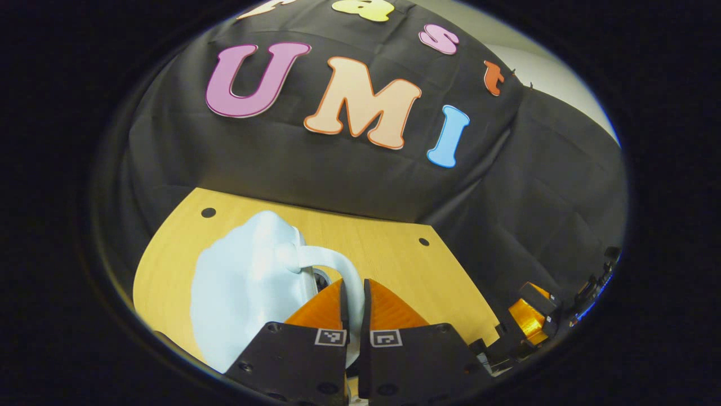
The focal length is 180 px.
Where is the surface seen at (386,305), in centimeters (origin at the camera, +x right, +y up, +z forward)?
(1.7, -7.1, 9.6)

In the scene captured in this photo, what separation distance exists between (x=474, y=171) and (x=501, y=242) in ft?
1.569

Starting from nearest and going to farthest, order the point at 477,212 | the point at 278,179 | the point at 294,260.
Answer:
the point at 294,260
the point at 278,179
the point at 477,212

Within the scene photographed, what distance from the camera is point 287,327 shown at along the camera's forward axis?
6.2cm

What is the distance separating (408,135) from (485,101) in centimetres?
49.1

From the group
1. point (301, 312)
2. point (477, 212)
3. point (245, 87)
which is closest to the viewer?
point (301, 312)

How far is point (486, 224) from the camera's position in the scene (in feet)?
2.841

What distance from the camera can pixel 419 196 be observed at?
31.12 inches

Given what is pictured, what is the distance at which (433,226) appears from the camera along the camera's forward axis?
3.249 feet

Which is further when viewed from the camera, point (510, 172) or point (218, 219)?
point (510, 172)

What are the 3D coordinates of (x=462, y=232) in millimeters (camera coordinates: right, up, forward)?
(659, -196, 1008)

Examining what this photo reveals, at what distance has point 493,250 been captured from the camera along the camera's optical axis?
80.3 cm

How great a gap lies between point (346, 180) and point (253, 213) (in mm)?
359

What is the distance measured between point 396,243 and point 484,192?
0.670 metres

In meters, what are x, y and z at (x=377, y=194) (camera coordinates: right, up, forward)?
(0.070, 0.052, 0.721)

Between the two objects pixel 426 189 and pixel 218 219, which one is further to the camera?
pixel 426 189

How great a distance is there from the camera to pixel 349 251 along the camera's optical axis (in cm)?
56.6

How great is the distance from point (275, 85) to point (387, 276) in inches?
28.68

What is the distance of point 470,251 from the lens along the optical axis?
955 millimetres

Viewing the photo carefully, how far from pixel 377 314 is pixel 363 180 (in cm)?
60.2

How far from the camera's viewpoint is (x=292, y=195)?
0.641 meters

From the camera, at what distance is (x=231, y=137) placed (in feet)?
1.404

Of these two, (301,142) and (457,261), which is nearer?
(301,142)
